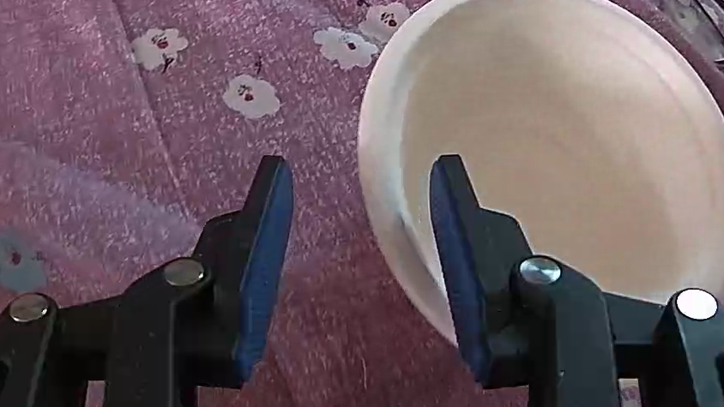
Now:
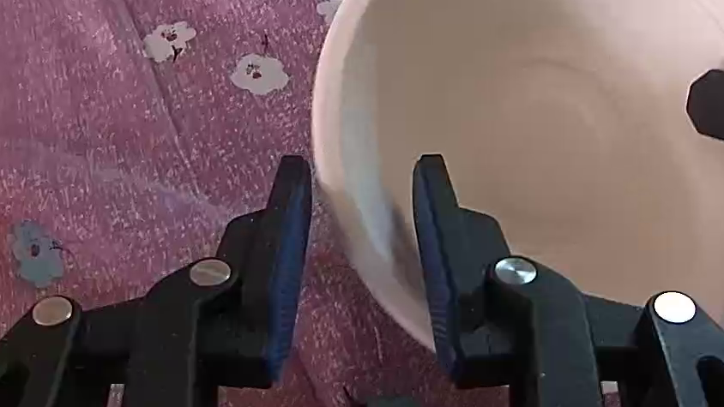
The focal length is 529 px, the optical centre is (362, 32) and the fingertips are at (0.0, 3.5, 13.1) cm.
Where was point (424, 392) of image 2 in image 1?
out of view
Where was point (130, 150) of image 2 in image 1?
[117, 162]
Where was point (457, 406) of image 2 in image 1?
out of view
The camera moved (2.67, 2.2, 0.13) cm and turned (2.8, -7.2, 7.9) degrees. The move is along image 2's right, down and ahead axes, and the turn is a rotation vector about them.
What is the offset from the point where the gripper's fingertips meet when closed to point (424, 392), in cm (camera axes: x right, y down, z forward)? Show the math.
Same point in image 1: out of view, so can't triangulate
Estimated depth ≈ 12.3 cm
Right of the camera ≈ 1.7 cm
Down from the camera ≈ 10.2 cm
Offset = (right, down, depth) - fingertips = (1.7, 10.2, 12.3) - (0.0, 3.5, 13.1) = (1.7, 6.7, -0.8) cm
Between the fingers? no
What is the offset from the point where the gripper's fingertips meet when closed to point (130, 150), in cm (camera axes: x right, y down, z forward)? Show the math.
Same point in image 1: (117, 162)
Lens distortion: significant, but it mostly cancels in the depth
With the camera's turn undone = (117, 162) rotated by (-2.8, 7.2, -7.9) degrees = (211, 210)
Parallax in x = 211 - 130 = 81 px
Pixels from centre = 211 - 362 = -151 px
Depth = (focal length · move right - pixels from centre · move ahead) / parallax = (529 · 2.67 - (-151) · 0.13) / 81 = (1412.43 - (-19.63)) / 81 = 1432.06 / 81 = 17.7 cm
Right of the camera ≈ -8.5 cm
Down from the camera ≈ 4.3 cm
Offset = (right, down, depth) - fingertips = (-8.5, 4.3, 17.7) - (0.0, 3.5, 13.1) = (-8.5, 0.8, 4.6) cm
Between the fingers? no
